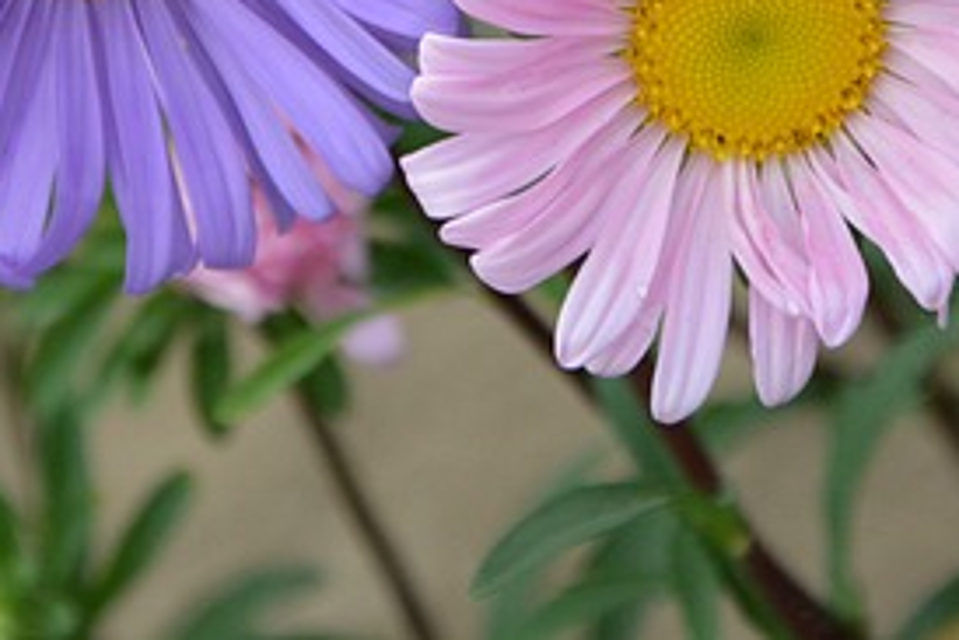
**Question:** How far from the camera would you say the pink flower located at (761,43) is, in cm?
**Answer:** roughly 34.2 cm

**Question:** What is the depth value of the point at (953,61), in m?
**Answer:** roughly 0.334 m

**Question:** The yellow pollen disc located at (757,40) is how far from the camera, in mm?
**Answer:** roughly 342 mm

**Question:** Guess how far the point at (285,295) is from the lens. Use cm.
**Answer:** roughly 43.0 cm

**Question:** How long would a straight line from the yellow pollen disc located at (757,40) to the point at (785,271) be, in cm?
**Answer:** roughly 1.8 cm

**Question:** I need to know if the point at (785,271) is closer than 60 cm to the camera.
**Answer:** yes

